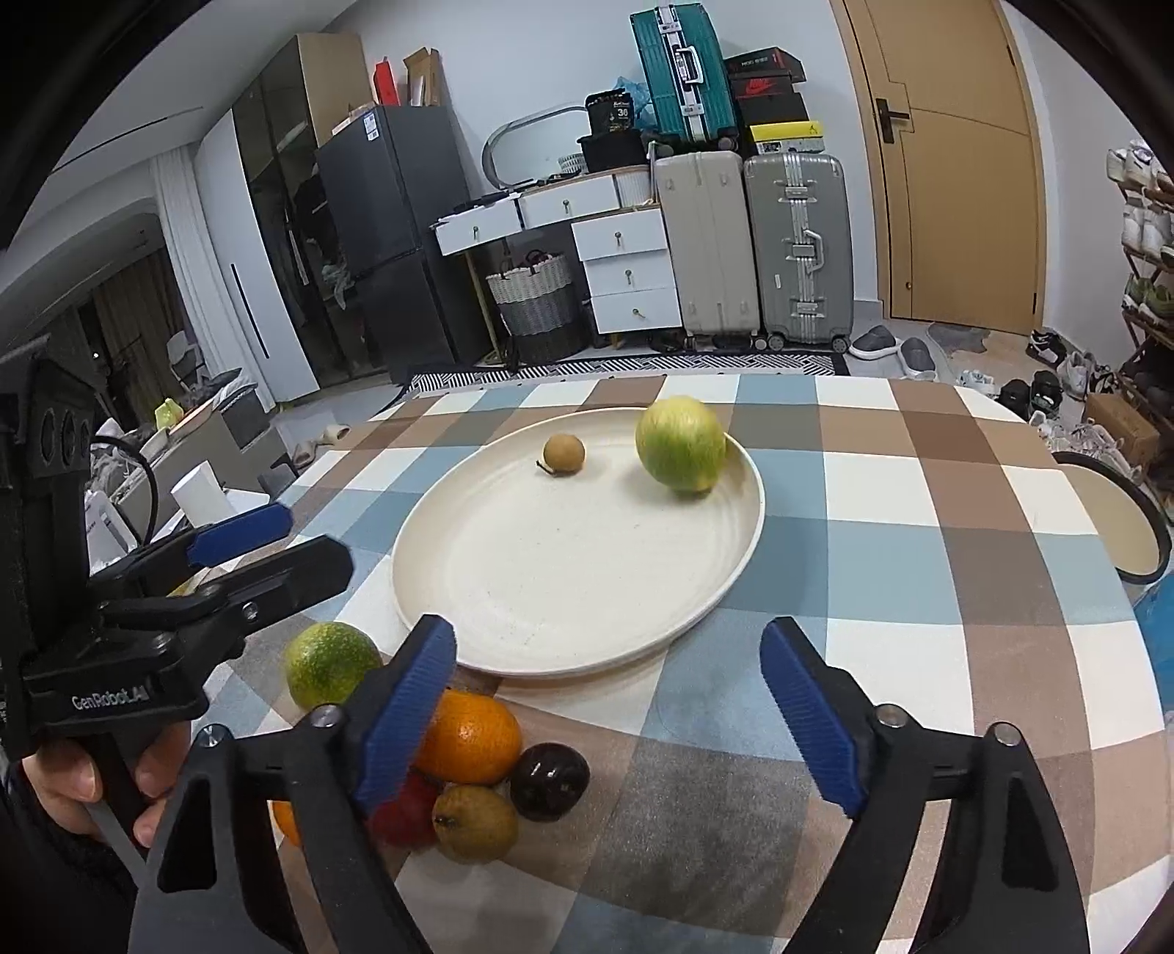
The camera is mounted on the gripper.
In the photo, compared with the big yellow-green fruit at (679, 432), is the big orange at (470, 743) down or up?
down

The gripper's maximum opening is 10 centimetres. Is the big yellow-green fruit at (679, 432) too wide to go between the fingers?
no

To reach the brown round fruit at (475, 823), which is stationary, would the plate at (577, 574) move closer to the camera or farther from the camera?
closer

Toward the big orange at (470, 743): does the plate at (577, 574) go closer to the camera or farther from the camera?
closer

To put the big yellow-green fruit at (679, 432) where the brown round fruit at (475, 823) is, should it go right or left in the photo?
left

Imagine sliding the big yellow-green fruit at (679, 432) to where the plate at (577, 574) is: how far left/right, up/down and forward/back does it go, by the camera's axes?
left 5 centimetres, down 8 centimetres, back 0 centimetres

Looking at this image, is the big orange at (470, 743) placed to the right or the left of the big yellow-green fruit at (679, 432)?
left

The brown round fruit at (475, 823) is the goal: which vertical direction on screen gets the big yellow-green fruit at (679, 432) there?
down

